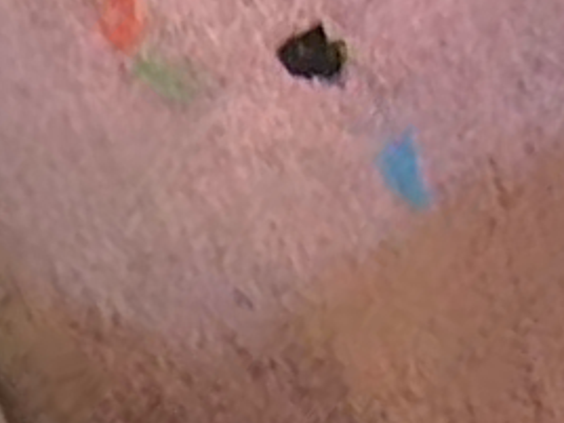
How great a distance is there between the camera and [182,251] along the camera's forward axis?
1.523 m

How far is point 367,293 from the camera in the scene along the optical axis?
1491 millimetres

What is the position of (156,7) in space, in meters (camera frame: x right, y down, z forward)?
(-0.162, -0.265, 1.632)

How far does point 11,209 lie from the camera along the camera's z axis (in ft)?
5.131

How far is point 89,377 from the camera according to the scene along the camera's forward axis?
4.884 feet

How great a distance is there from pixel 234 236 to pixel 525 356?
1.240ft

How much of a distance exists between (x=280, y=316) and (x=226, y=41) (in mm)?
370

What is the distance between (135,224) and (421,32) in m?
0.442

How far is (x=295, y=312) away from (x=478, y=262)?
0.751ft

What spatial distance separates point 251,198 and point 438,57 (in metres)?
0.304

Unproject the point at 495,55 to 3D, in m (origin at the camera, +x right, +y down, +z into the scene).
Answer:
(0.274, -0.200, 1.587)

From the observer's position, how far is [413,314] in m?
1.480

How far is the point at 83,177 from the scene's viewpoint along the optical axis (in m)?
1.574

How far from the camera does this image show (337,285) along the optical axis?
1492 mm

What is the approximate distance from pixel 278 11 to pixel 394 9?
5.93 inches

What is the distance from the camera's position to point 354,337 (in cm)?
147.8

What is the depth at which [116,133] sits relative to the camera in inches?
62.59

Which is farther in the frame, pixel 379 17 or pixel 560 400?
pixel 379 17

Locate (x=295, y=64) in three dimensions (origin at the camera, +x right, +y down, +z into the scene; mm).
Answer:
(18, -188, 1590)
